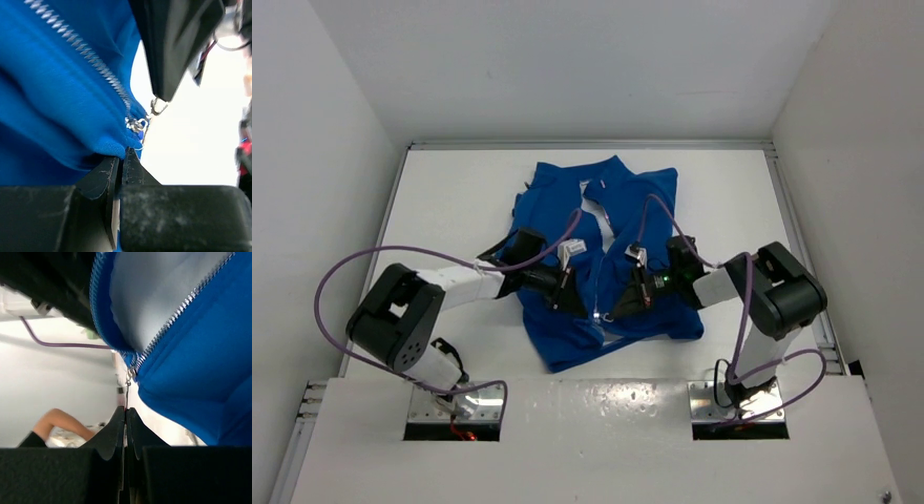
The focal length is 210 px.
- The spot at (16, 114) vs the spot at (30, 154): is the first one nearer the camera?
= Yep.
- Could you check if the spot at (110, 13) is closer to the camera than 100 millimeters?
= Nope.
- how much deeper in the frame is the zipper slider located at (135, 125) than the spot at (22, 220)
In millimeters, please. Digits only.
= 137
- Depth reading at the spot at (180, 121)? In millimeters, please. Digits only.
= 374
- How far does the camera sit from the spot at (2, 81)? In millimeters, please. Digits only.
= 118
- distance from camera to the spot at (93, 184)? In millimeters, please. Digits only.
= 82
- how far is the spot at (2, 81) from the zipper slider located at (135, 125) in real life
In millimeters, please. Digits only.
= 96
